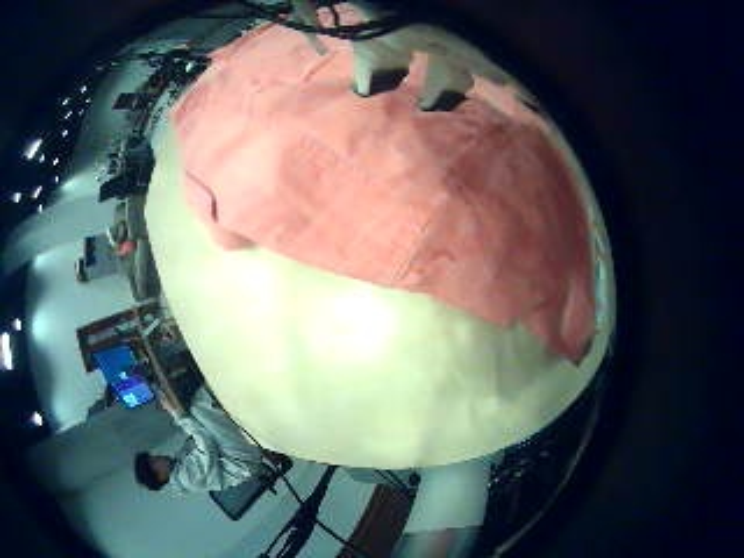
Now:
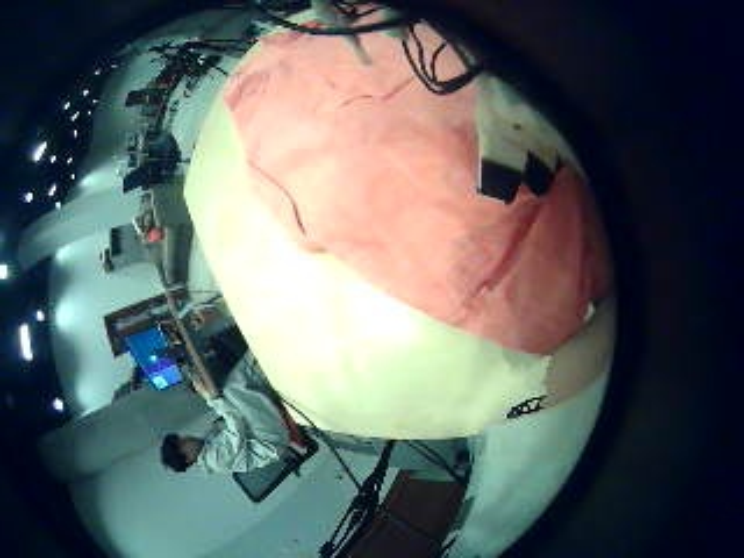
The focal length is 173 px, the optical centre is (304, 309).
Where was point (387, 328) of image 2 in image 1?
[295, 359]
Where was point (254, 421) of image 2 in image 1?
[223, 440]
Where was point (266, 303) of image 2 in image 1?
[203, 327]
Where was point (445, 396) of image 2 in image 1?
[365, 428]
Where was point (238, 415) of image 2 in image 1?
[206, 433]
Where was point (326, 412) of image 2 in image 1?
[269, 434]
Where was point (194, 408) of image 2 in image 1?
[166, 426]
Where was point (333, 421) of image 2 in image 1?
[277, 443]
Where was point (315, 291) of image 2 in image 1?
[235, 319]
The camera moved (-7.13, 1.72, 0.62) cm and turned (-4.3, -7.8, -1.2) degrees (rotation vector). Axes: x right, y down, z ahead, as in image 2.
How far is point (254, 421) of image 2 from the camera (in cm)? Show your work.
In image 1: (223, 440)
Lens distortion: too large to triangulate
Depth by eye ≈ 90.2 cm
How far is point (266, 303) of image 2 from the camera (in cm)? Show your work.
In image 1: (203, 327)
Lens distortion: too large to triangulate
Depth by eye ≈ 29.3 cm
